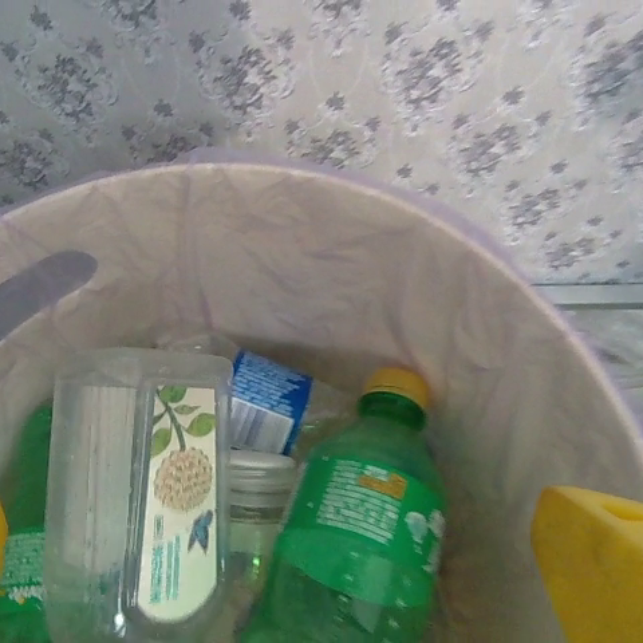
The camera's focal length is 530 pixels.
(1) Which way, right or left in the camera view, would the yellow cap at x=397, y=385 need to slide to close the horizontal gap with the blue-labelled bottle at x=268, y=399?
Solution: Left
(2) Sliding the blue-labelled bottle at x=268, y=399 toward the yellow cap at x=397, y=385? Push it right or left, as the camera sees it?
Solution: Right
